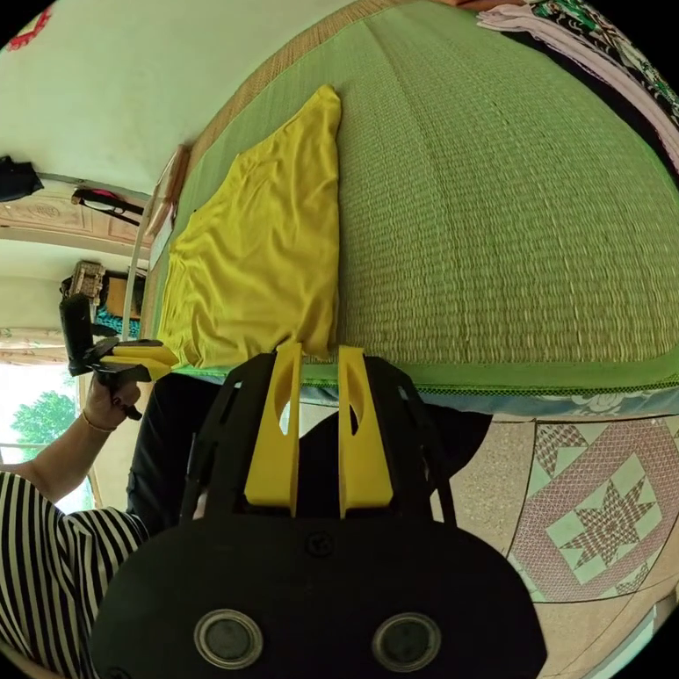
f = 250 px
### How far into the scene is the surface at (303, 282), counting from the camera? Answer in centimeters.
The surface at (303, 282) sits about 28.9 cm away.

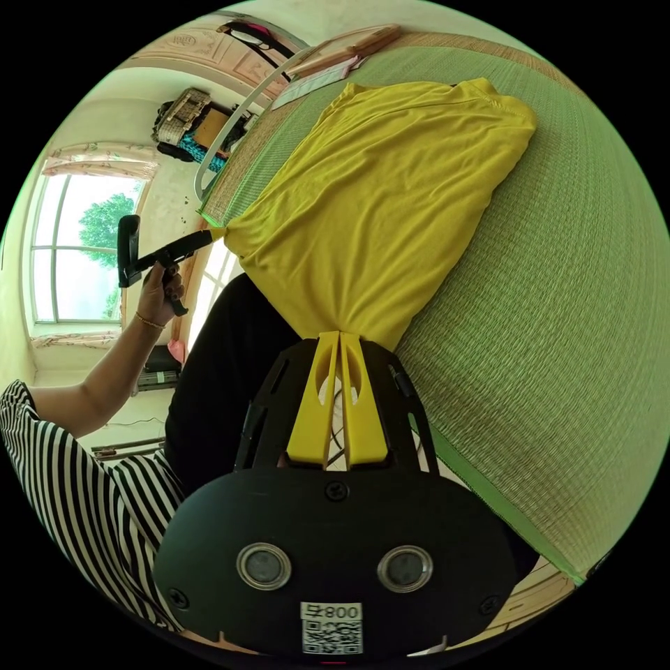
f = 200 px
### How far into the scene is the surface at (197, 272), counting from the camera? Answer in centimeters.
The surface at (197, 272) sits about 255.0 cm away.

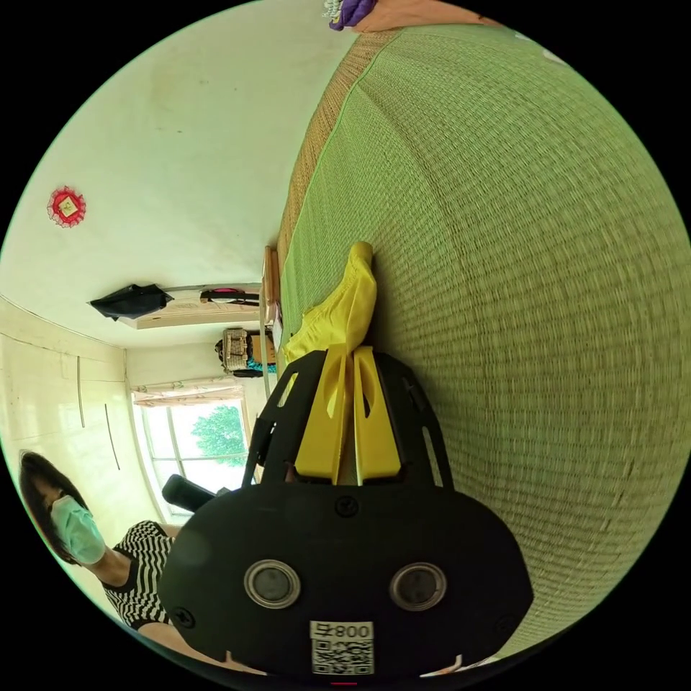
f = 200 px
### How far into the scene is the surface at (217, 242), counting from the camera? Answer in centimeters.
The surface at (217, 242) sits about 101.7 cm away.

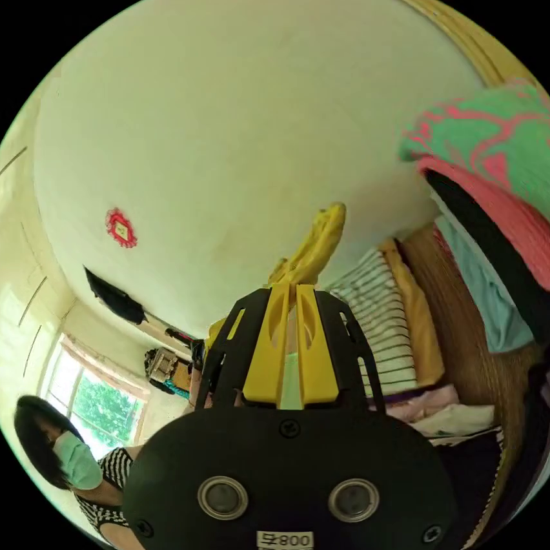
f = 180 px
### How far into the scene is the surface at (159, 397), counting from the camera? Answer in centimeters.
The surface at (159, 397) sits about 305.7 cm away.

